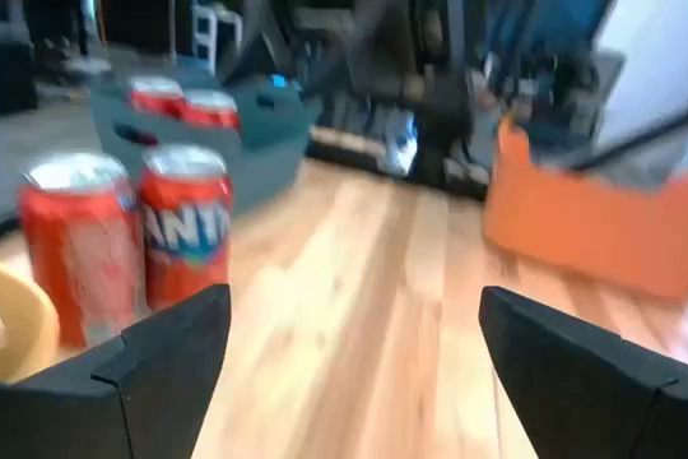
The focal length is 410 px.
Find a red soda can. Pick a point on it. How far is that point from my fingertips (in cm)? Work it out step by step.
Where the fingertips would meet: pixel (356, 305), depth ~ 11.0 cm
Red soda can: pixel (208, 109), depth ~ 43.0 cm
Ahead = object depth - fingertip depth = 43.0 - 11.0 = 32.0 cm
Right of the fingertips ~ -12.5 cm
Down from the fingertips ~ -14.9 cm
Total distance = sqrt(ahead**2 + right**2 + down**2) = sqrt(32.0**2 + (-12.5)**2 + (-14.9)**2) = 37.4 cm
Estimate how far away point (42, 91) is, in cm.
375.1
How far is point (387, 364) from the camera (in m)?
0.322
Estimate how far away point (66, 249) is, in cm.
24.2
